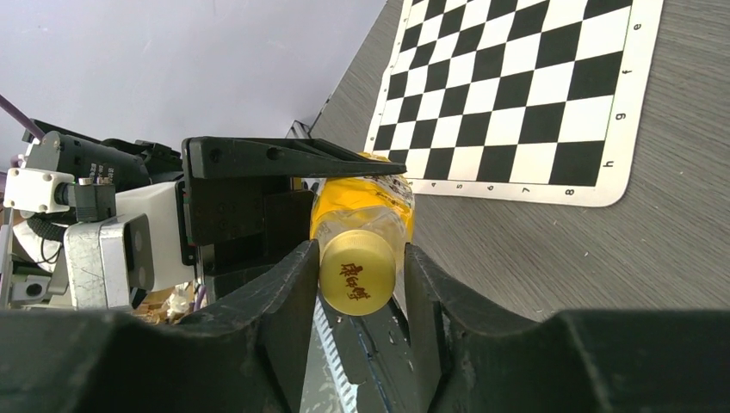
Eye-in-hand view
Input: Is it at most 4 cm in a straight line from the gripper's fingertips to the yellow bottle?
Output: yep
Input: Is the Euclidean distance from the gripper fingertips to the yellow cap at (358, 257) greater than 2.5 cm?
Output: nope
